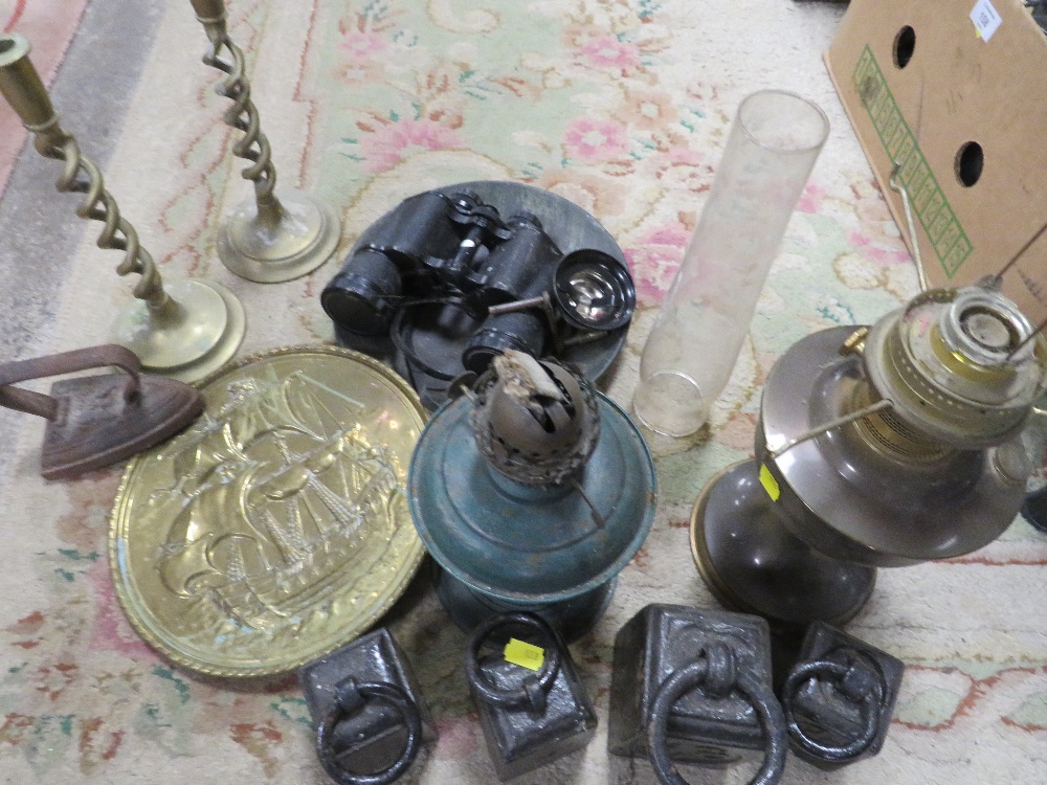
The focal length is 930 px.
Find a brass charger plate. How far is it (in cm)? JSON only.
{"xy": [272, 516], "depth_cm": 71.4}
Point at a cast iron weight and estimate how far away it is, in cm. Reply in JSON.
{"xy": [839, 697], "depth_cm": 61.3}
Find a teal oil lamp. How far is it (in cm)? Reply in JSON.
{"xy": [531, 496], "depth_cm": 56.2}
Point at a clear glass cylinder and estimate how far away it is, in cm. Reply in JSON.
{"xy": [727, 260], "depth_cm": 68.4}
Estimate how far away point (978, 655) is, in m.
0.716
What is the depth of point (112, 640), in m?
0.693
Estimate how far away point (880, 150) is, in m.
0.950
